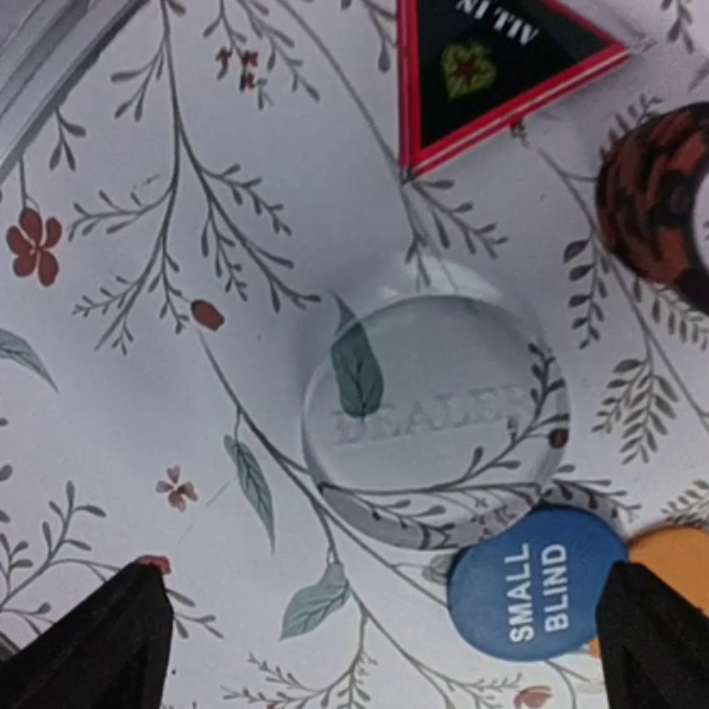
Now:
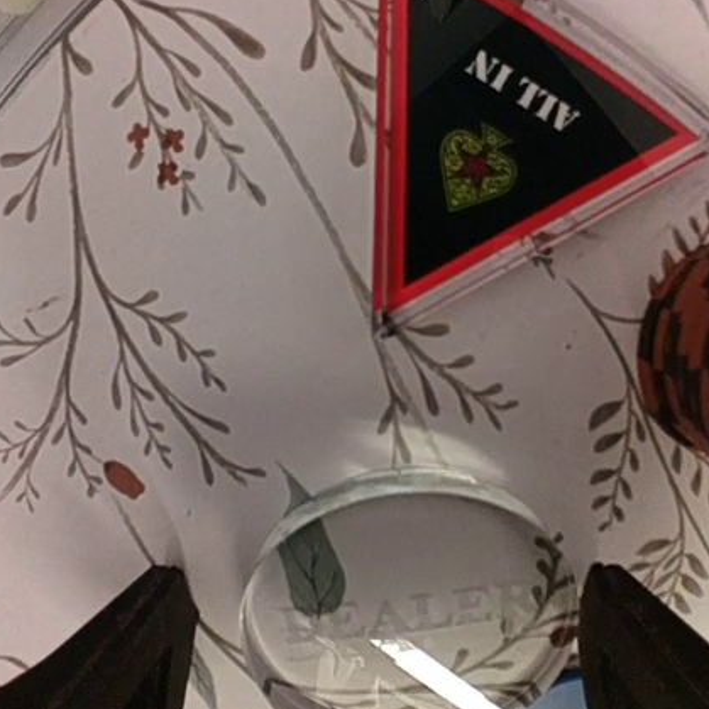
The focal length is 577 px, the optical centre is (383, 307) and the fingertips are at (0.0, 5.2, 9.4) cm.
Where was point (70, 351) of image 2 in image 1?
[168, 215]
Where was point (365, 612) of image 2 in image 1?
[400, 413]
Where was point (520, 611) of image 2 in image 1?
[522, 412]
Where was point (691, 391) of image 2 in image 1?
[631, 212]
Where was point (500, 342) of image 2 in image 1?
[491, 193]
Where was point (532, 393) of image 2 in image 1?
[518, 231]
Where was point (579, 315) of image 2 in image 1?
[549, 175]
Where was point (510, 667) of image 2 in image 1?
[517, 466]
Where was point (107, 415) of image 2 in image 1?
[196, 262]
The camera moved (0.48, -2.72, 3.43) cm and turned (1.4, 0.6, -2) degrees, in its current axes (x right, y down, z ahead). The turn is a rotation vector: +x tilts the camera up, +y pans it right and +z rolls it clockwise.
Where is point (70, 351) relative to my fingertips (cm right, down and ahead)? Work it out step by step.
Same point in image 1: (168, 215)
Lens distortion: too large to triangulate
Estimated depth: about 8.9 cm
Right of the camera: about -5.4 cm
Down from the camera: about 0.8 cm
From the fingertips = (right, down, depth) - fingertips = (-5.4, 0.8, 8.9) - (0.0, 5.2, 9.4) = (-5.4, -4.4, -0.5) cm
Between the fingers? no
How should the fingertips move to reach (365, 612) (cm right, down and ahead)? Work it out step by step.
Same point in image 1: (400, 413)
Lens distortion: too large to triangulate
Estimated depth: about 9.6 cm
Right of the camera: about -0.3 cm
Down from the camera: about 5.6 cm
From the fingertips = (right, down, depth) - fingertips = (-0.3, 5.6, 9.6) - (0.0, 5.2, 9.4) = (-0.3, 0.4, 0.2) cm
Between the fingers? yes
